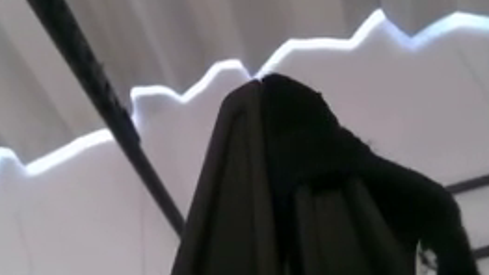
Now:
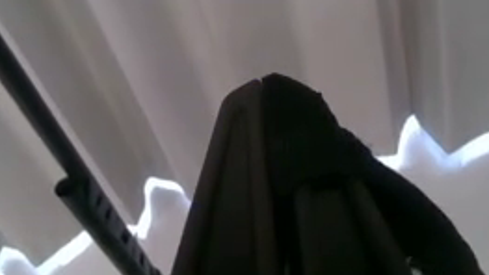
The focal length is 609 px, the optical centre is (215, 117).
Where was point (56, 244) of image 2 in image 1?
[46, 148]
